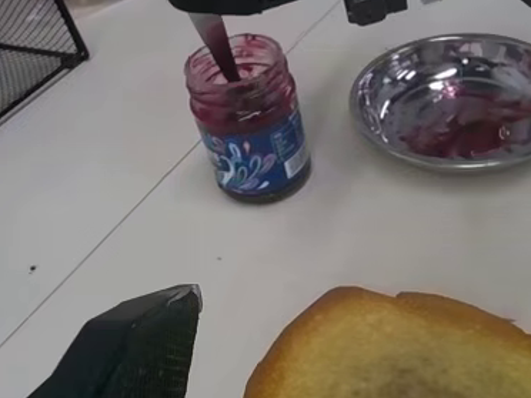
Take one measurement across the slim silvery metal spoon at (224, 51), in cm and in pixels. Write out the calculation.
Real size ≈ 3.4 cm
Endpoints: (204, 14), (239, 78)
Size in pixels = √((239 − 204)² + (78 − 14)²) = 73 px
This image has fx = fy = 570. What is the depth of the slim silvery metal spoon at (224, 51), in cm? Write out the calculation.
Depth = focal length × real size / size in pixels = 570 × 3.4 / 73 = 26.5 cm
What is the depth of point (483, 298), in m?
0.272
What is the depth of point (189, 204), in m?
0.338
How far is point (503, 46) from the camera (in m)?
0.370
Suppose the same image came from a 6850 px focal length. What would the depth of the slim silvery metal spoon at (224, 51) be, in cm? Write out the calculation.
Depth = focal length × real size / size in pixels = 6850 × 3.4 / 73 = 319.0 cm
